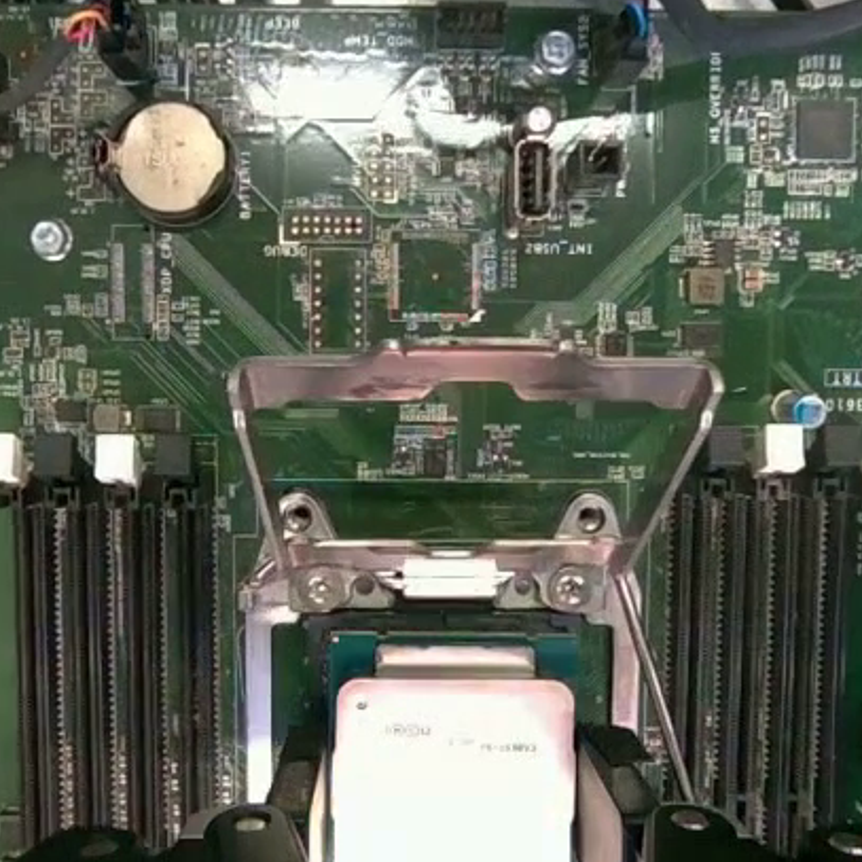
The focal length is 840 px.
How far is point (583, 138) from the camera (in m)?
0.159
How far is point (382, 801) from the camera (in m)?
0.149
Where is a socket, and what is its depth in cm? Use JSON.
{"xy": [293, 683], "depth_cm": 16.2}
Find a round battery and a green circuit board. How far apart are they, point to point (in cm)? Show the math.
Round battery: pixel (178, 153), depth ≈ 15.3 cm
Green circuit board: pixel (367, 257), depth ≈ 16.0 cm
Gap across the image ≈ 3.8 cm
Depth gap = 16.0 - 15.3 = 0.7 cm
Total distance = √(gap across the image² + depth gap²) = √(3.8² + 0.7²) = 3.9 cm
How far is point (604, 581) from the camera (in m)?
0.162
